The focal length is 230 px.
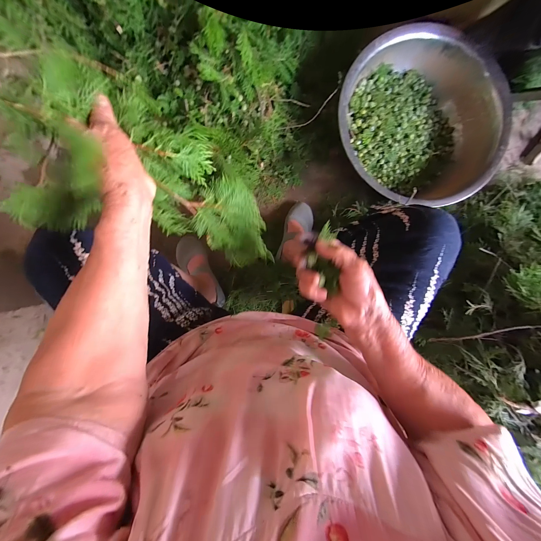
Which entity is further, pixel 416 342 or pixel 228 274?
pixel 228 274

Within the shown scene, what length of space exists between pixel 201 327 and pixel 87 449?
0.214m

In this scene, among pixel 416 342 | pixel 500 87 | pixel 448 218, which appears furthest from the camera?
pixel 500 87

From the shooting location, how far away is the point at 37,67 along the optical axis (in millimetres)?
246

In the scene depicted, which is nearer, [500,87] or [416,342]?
[416,342]

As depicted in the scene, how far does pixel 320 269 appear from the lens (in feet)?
0.949

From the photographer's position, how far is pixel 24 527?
12.2 centimetres

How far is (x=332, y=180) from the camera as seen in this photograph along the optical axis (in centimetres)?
71.7

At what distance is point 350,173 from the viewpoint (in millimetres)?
699

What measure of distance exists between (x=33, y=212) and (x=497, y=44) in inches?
37.86

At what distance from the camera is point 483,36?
1.802 ft

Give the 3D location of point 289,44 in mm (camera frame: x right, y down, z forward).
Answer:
(52, -618, 628)

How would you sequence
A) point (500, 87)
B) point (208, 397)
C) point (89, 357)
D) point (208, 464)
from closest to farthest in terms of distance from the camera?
point (208, 464), point (89, 357), point (208, 397), point (500, 87)

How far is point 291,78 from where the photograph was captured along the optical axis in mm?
647

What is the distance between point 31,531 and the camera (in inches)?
4.80

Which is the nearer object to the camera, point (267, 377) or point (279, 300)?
point (267, 377)

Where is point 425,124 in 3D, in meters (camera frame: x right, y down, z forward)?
(0.457, -0.431, 0.679)

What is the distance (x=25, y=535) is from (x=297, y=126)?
778mm

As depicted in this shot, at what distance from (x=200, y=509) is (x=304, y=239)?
25.8cm

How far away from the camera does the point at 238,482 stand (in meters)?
0.160

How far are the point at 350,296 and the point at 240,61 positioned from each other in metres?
0.647

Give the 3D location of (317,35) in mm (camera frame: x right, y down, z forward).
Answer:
(134, -665, 652)

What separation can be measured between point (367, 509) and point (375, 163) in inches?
29.16
